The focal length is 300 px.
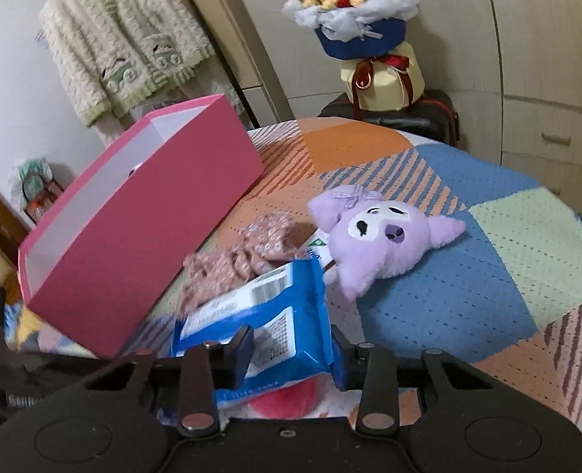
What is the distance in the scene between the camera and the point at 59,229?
1.119 feet

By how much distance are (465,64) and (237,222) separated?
73.9 cm

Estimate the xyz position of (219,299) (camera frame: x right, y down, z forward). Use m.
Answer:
(-0.039, 0.034, 0.161)

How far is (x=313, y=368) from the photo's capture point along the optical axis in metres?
0.11

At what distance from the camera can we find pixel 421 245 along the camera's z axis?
19.8 cm

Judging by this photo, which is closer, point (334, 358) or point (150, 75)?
point (334, 358)

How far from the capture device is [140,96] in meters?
0.89

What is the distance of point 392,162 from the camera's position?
1.043ft

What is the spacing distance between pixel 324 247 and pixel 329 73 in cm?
80.0

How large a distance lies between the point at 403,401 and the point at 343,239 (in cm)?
11.1

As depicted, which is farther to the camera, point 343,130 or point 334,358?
point 343,130

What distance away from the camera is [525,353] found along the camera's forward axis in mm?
141

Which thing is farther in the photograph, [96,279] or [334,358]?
[96,279]

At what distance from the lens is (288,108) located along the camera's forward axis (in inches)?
48.48

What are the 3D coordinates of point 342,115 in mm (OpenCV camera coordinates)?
(130, -308, 727)

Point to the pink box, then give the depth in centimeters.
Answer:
(140,236), 25.7 centimeters

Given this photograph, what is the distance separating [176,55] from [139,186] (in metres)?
0.99

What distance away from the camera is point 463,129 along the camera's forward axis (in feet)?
2.50
